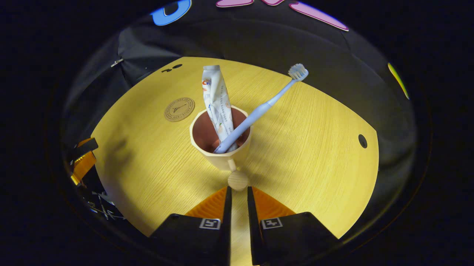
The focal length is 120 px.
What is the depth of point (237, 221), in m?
0.153
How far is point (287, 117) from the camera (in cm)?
25.7
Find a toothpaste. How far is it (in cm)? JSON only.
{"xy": [214, 89], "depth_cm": 11.4}
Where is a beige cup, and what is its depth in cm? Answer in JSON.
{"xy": [204, 139], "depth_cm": 17.6}
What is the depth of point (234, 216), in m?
0.158
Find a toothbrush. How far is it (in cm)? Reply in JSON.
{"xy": [298, 73], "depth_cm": 8.2}
